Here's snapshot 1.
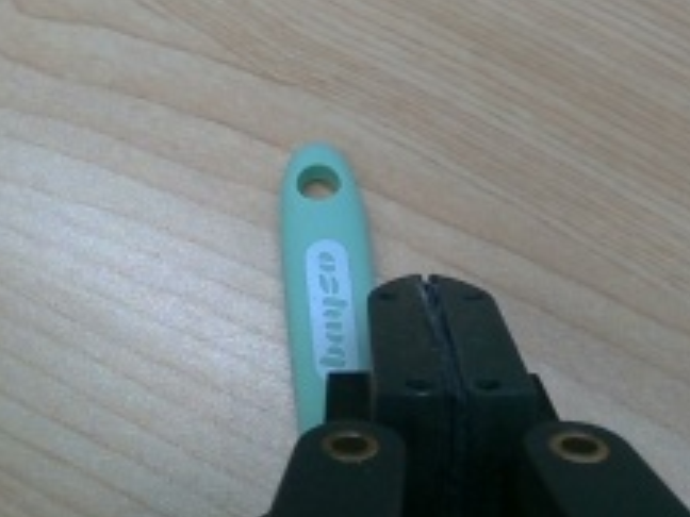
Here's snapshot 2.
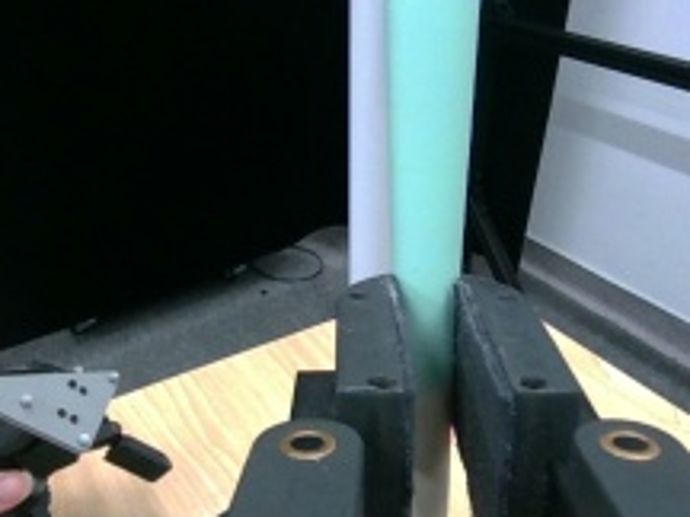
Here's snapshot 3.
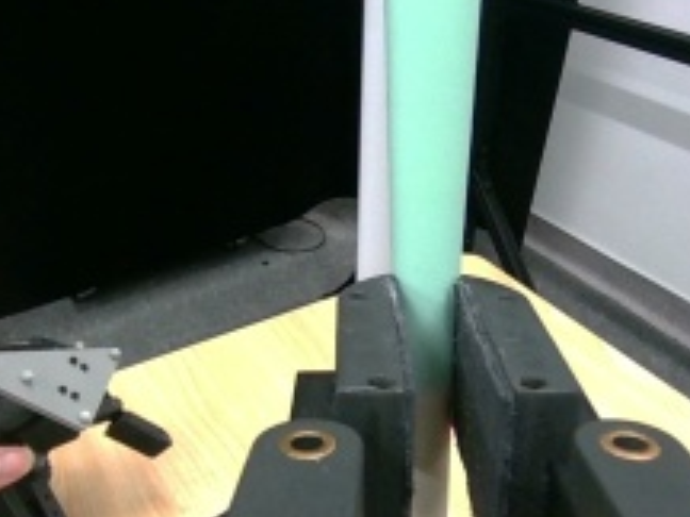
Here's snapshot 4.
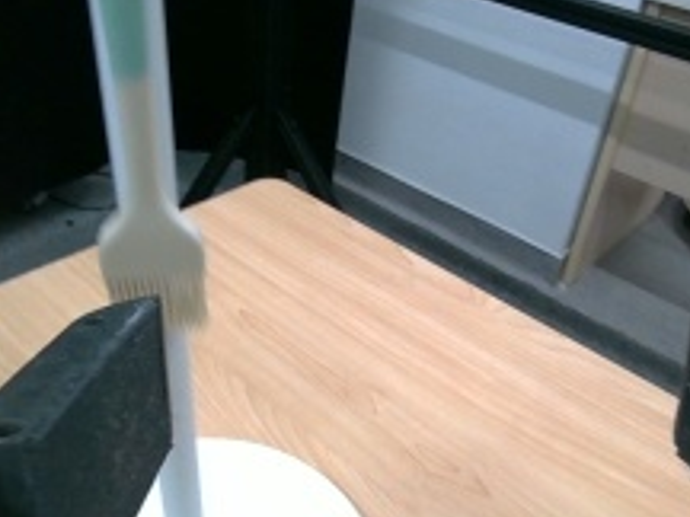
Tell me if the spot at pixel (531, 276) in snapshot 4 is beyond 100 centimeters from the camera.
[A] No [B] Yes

B

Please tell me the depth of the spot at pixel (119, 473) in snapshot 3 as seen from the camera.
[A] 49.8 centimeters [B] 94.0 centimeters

A

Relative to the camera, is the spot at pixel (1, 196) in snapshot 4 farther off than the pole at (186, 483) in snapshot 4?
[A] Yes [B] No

A

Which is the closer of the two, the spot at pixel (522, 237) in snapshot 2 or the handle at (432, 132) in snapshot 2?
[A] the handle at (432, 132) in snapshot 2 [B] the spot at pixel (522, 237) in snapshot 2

A

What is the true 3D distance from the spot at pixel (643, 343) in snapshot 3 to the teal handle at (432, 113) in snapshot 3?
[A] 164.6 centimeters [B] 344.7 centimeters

A

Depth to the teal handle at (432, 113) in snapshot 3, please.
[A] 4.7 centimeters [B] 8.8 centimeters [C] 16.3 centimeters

B

